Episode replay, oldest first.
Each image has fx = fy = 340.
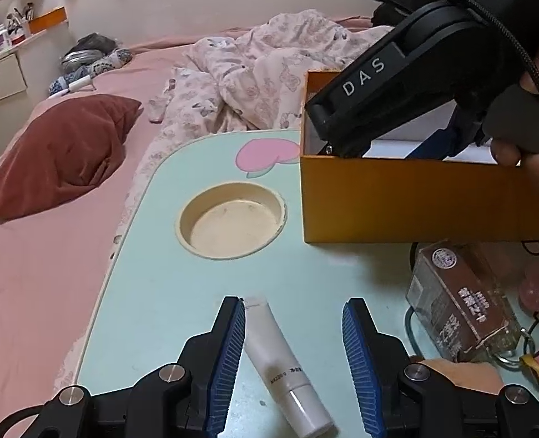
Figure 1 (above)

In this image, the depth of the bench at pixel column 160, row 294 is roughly 201 mm.
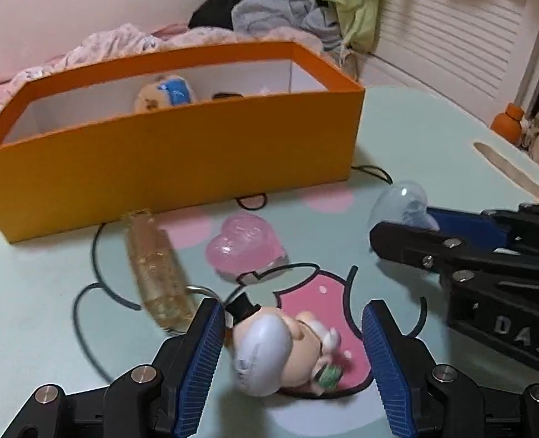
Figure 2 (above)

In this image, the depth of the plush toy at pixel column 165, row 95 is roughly 245 mm.
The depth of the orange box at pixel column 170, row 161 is 180 mm.
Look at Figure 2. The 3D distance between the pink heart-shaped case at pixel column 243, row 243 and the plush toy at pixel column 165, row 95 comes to 148 mm.
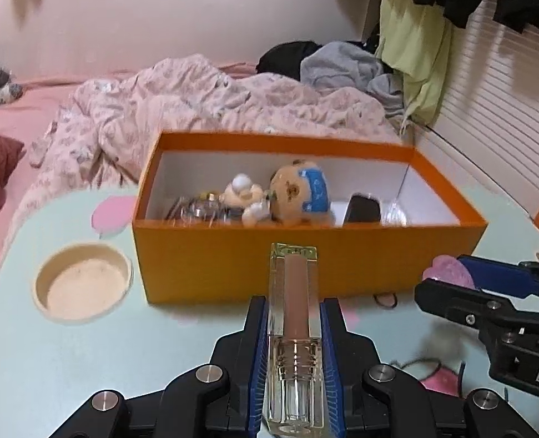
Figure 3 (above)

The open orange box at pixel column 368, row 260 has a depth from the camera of 211 mm.
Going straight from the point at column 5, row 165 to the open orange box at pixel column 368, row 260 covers 914 mm.
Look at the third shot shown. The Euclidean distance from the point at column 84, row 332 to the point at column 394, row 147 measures 302 mm.
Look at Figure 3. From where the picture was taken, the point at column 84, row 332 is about 185 mm away.
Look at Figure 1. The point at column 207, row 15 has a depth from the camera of 1274 mm.
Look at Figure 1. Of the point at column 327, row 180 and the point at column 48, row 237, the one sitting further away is the point at column 48, row 237.
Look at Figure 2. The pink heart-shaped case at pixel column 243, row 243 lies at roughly 169 mm from the camera.
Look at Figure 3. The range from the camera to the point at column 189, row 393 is 69 mm.
